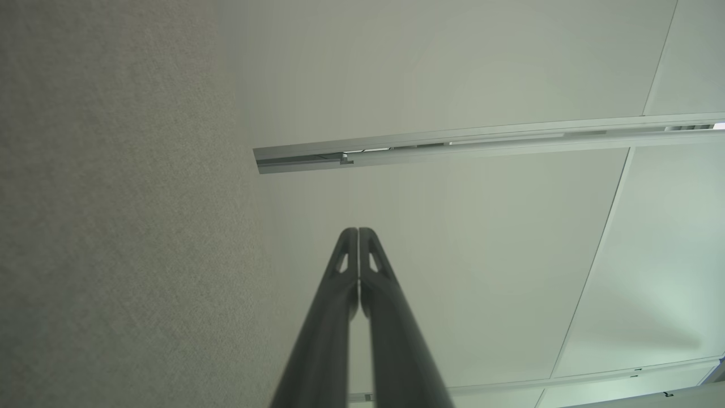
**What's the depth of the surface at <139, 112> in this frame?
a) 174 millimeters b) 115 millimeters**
a) 174 millimeters

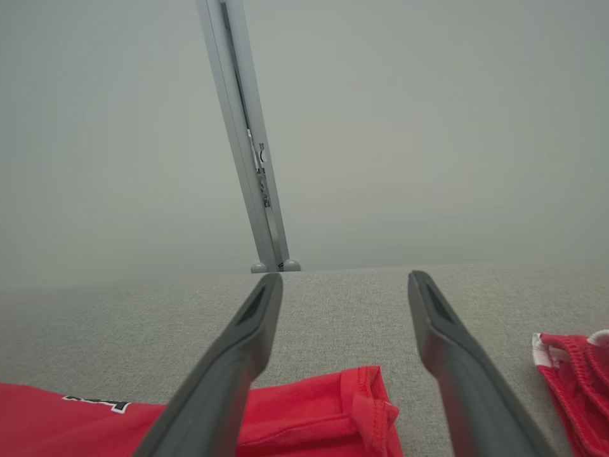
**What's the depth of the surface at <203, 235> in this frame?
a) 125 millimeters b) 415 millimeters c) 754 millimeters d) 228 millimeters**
c) 754 millimeters

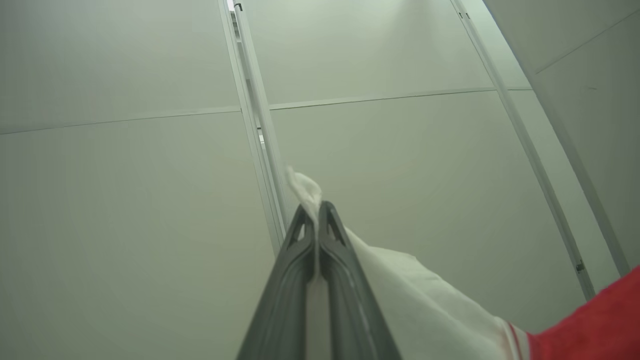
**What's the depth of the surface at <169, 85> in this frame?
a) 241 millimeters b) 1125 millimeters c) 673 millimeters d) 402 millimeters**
c) 673 millimeters

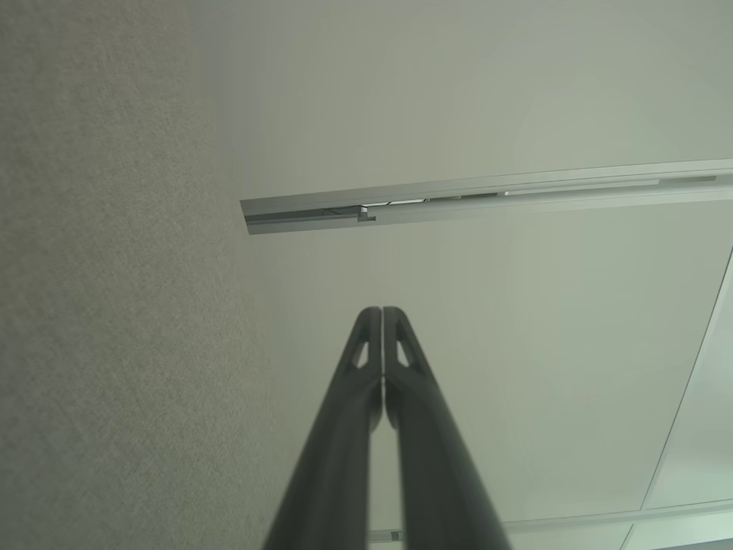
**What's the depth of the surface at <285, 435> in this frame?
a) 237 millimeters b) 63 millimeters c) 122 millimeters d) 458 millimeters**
d) 458 millimeters

